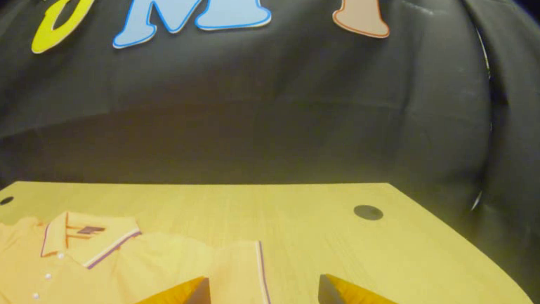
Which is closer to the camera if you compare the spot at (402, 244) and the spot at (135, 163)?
The spot at (402, 244)

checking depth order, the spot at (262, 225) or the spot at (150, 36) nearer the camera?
The spot at (262, 225)

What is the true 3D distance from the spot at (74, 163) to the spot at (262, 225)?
0.502 m

